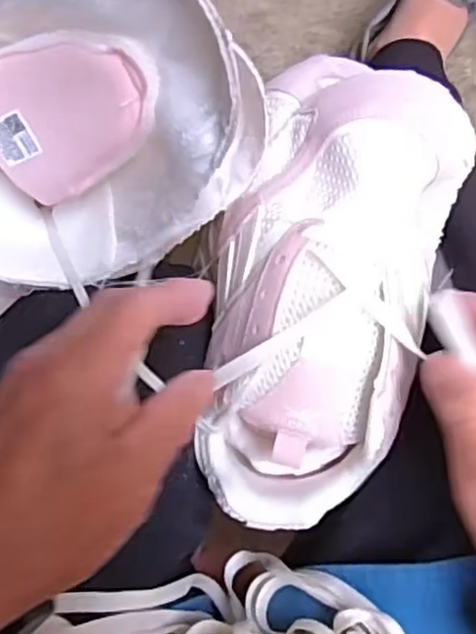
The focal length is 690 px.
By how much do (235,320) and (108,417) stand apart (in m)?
0.114

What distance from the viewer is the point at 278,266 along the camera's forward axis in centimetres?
31.7

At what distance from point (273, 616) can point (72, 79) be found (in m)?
0.293

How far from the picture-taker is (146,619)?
1.162ft

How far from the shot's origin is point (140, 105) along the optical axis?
0.312 m

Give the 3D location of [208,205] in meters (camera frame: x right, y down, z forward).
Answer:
(-0.014, -0.054, 0.324)

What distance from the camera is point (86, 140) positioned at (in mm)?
335

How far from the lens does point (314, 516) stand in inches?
14.12

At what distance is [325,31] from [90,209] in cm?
45.1

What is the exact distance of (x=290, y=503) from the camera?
0.357 meters

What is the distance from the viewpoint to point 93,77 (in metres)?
0.310

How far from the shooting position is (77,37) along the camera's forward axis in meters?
0.300

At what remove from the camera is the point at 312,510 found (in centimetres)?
35.8

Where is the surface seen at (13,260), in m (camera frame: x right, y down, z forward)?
(-0.125, -0.032, 0.378)

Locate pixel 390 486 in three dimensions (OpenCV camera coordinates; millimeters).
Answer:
(75, 82, 354)
